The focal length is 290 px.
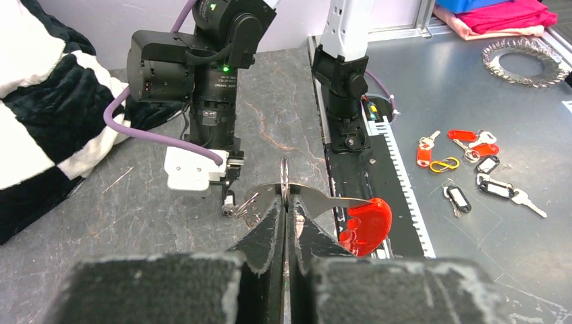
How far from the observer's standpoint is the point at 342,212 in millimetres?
462

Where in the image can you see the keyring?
[284, 177]

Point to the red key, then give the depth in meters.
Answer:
(366, 226), 0.173 meters

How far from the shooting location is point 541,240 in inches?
16.00

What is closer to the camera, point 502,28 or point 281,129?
point 281,129

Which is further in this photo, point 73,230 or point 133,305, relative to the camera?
point 73,230

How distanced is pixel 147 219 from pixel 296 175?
0.861ft

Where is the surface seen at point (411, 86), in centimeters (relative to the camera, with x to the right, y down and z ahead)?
(25.9, -16.4, 62.5)

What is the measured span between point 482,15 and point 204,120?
2.432ft

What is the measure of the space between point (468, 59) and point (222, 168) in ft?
2.10

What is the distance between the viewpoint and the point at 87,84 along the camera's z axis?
1.688 feet

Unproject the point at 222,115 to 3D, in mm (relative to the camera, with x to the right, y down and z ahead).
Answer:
(-82, -57, 349)

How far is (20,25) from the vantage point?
1.535 feet

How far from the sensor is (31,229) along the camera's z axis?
495mm

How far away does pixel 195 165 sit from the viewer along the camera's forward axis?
29.6cm

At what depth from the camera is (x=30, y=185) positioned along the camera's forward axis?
45.7cm

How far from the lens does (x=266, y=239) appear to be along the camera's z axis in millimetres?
90

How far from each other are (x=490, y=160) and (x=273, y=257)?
535 millimetres

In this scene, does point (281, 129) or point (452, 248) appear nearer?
point (452, 248)
